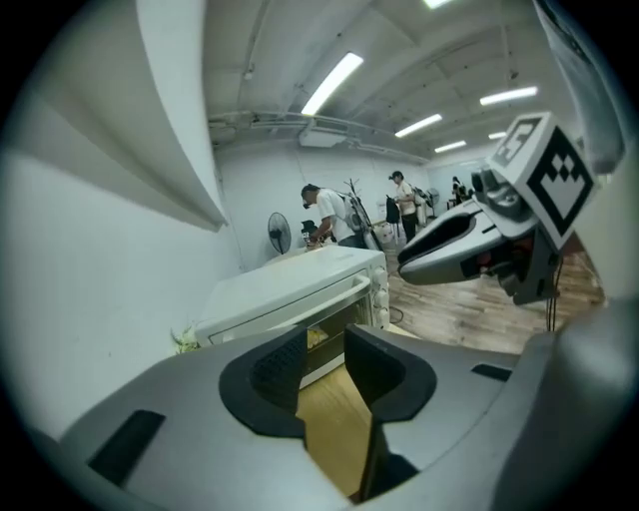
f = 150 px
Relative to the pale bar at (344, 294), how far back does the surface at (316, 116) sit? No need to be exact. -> 2.0 meters
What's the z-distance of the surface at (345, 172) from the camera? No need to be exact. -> 3.6 meters
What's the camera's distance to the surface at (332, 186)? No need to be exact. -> 3.5 meters
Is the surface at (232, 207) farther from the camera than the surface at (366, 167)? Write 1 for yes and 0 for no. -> 0
